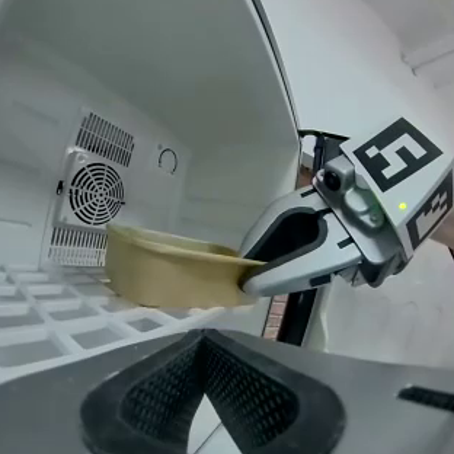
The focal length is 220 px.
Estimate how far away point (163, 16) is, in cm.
13.9
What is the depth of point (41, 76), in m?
0.185
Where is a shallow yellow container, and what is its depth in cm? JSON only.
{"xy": [154, 269], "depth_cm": 15.0}
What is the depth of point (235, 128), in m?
0.311
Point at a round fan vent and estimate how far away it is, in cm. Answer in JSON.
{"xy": [96, 191], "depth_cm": 26.8}
